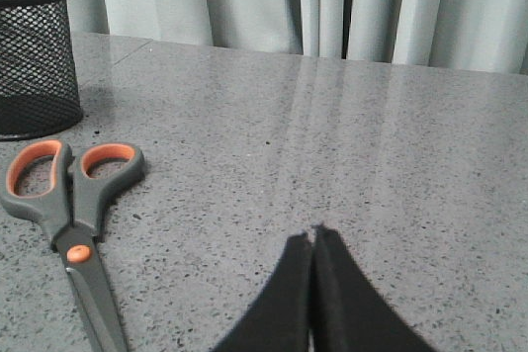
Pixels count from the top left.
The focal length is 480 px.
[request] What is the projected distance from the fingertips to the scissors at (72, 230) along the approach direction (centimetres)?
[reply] Depth-wise, along the approach, the scissors at (72, 230) lie in front of the fingers by 11.3 cm.
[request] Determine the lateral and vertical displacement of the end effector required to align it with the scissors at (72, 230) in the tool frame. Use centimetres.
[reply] The sideways and vertical offset from the gripper's axis to the scissors at (72, 230) is 11.9 cm left and 5.7 cm down.
